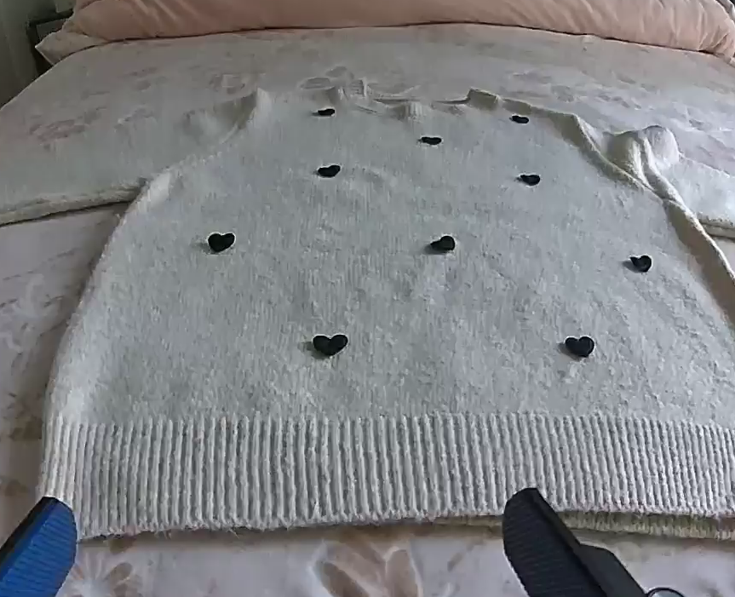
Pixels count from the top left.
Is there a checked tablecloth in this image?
no
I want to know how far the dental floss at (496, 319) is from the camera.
not in view
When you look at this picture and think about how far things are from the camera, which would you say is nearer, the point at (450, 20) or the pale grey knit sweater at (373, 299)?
the pale grey knit sweater at (373, 299)
